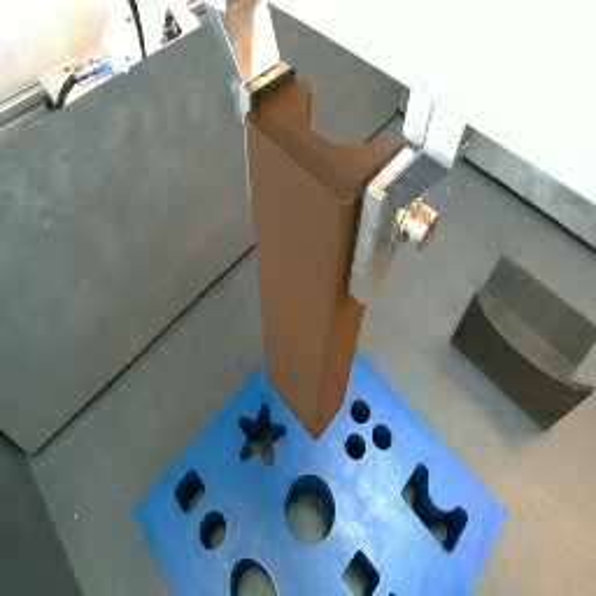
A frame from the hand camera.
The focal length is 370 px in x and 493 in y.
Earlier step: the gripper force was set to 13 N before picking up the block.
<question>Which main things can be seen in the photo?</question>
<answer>A brown notched block, metal gripper fingers, a blue board with holes, a dark block with a curved cut-out, and grey panels are in view.</answer>
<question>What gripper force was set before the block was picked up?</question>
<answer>The gripper force was set to 13 N.</answer>
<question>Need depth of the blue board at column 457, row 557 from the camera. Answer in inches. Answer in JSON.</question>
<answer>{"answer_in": 11.4}</answer>
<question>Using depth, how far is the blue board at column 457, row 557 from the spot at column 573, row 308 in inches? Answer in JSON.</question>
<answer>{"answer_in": 10.5}</answer>
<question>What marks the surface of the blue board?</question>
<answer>It has cut-out holes in various shapes, including a star and circles.</answer>
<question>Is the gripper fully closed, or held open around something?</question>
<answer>Held open around a brown block</answer>
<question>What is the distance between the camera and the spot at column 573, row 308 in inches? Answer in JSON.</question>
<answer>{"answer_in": 16.1}</answer>
